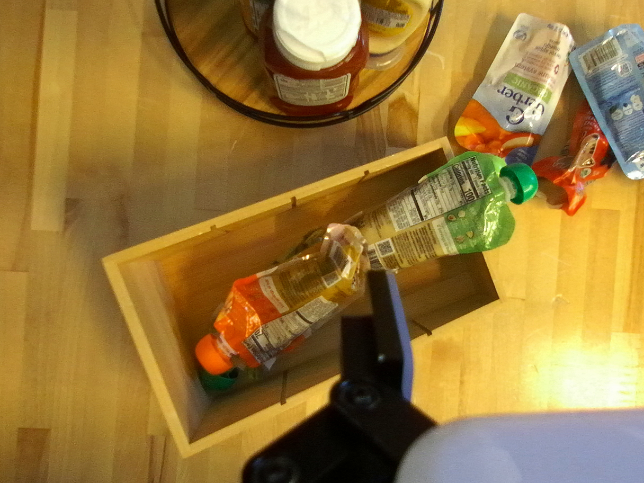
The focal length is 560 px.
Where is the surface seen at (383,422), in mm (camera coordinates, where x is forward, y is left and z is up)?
(98, -11, -32)

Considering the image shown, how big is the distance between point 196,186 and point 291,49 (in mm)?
201

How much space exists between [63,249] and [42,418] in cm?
15.1

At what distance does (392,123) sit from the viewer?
1.671 ft

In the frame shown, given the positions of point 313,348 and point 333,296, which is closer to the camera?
point 333,296

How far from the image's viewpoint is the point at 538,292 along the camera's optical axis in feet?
1.69

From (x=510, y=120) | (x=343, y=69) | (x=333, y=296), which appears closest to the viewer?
(x=343, y=69)

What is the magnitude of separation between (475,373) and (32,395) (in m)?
0.40

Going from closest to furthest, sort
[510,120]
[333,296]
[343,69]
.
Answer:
[343,69], [333,296], [510,120]

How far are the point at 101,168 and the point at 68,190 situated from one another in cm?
3.5

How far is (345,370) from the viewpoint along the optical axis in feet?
0.38

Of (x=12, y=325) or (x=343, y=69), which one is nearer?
(x=343, y=69)

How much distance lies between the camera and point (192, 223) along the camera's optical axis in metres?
0.50

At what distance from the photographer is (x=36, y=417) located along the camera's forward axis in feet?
1.62

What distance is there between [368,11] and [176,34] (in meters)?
0.19

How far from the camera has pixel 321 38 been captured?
0.33m

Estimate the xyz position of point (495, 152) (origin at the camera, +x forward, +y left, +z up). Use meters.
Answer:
(0.502, -0.157, 0.080)

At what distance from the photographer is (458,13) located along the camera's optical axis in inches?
20.19

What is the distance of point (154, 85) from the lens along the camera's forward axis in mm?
499

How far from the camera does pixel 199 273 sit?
491mm

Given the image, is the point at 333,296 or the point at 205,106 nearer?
the point at 333,296

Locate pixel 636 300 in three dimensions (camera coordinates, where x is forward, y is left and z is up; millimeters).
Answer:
(519, -296, -55)

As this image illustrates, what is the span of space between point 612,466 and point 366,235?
0.39 meters
